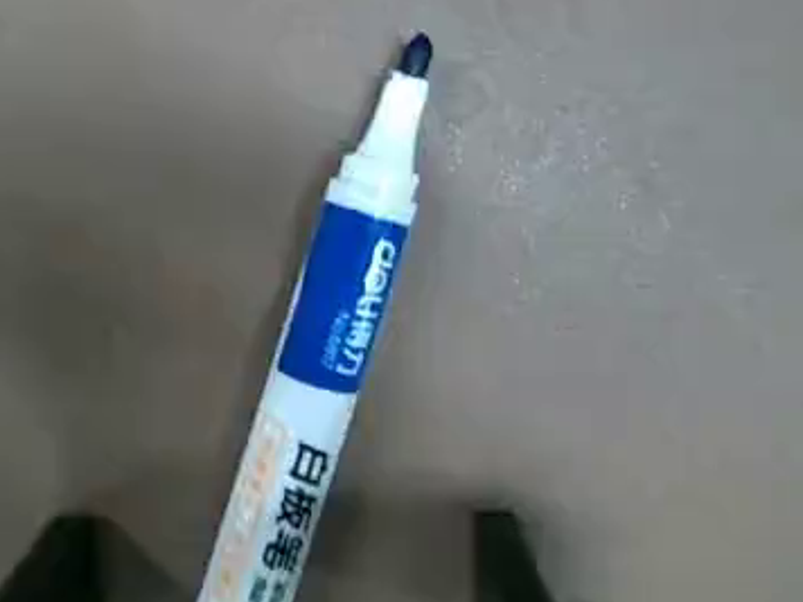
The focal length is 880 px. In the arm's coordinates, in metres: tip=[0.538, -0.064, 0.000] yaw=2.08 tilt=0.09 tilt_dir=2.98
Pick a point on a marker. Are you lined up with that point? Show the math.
Marker: at (341, 296)
Spot straight below the gripper: (293, 537)
Offset right in the image ≈ 0.008 m
Offset up in the image ≈ 0.045 m
Image right, in the arm's axes = (cos(yaw), sin(yaw)) = (cos(2.08), sin(2.08)) = (-0.487, 0.873)
Image up, in the arm's axes = (-sin(yaw), cos(yaw)) = (-0.873, -0.487)
Move = offset right × image right + offset up × image up = 0.008 × (-0.487, 0.873) + 0.045 × (-0.873, -0.487) = (-0.043, -0.015) m
Target = tip + move = (0.538, -0.064) + (-0.043, -0.015) = (0.495, -0.079) m
Distance to move = √((-0.043)² + (-0.015)²) = 0.046 m
Lined up (within 0.02 m)? 0.046 ≥ 0.02, so no
